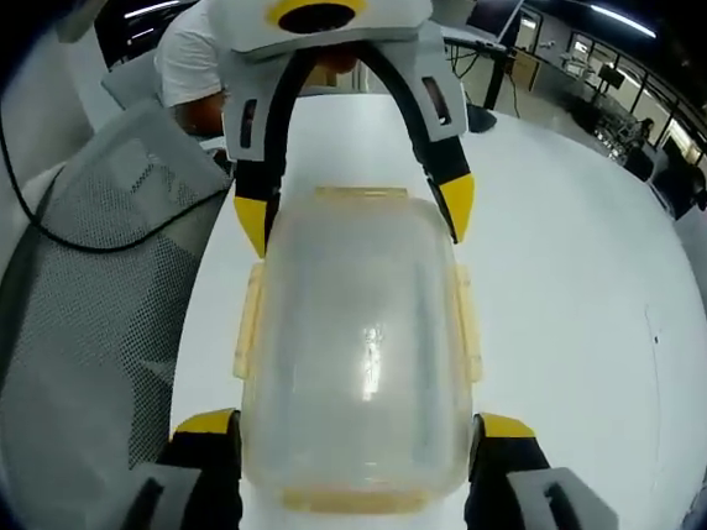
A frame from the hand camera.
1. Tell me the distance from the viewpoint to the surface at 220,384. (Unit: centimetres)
16.9
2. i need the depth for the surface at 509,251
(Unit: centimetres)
23.0
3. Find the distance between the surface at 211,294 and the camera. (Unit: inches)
8.3
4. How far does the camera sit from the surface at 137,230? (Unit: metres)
0.197
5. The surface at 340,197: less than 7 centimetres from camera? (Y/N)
N
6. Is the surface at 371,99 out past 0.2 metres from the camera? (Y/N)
Y
